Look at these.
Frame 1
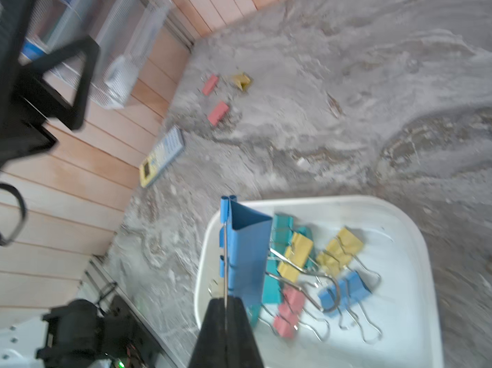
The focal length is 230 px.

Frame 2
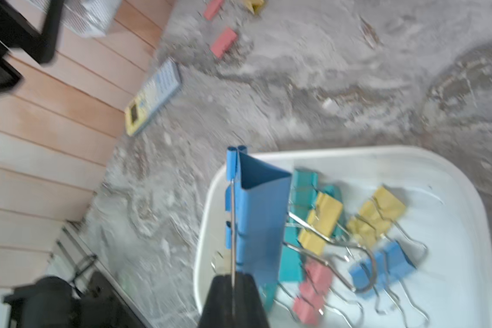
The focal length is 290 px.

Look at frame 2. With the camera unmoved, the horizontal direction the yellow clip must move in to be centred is left.
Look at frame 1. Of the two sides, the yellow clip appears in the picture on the right.
